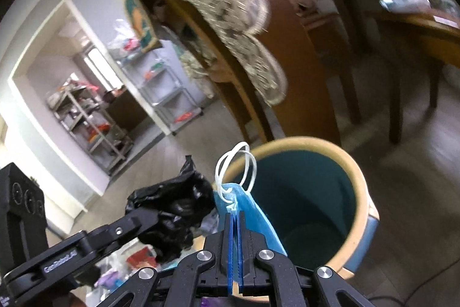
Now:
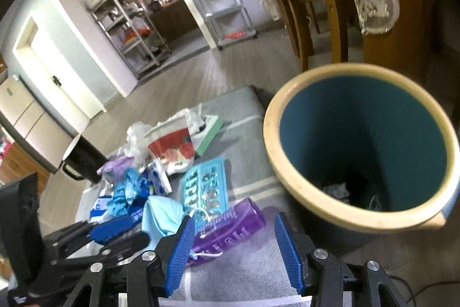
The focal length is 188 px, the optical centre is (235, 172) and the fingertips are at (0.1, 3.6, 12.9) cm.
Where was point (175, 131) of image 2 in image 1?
[140, 250]
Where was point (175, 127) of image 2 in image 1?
[138, 247]
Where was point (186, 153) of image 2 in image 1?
[152, 263]
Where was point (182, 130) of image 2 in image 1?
[144, 248]
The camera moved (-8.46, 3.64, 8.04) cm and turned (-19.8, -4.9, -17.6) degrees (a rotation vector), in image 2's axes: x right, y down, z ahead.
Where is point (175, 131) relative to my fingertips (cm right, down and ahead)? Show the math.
Same point in image 1: (140, 250)
Lens distortion: too large to triangulate
Depth: about 24.6 cm
Right of the camera: about -8.4 cm
Down from the camera: about -5.6 cm
From the fingertips = (right, down, depth) - fingertips = (-8.4, -5.6, 24.6) - (0.1, 3.6, 12.9) = (-8.5, -9.2, 11.7) cm
If I closed now, would that point be between the fingertips? no
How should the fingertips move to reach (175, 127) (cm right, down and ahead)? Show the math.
Same point in image 1: (138, 247)
Lens distortion: too large to triangulate
Depth: about 24.4 cm
Right of the camera: about -8.4 cm
Down from the camera: about -6.2 cm
From the fingertips = (right, down, depth) - fingertips = (-8.4, -6.2, 24.4) - (0.1, 3.6, 12.9) = (-8.5, -9.8, 11.5) cm
If I closed now, would that point be between the fingertips? no
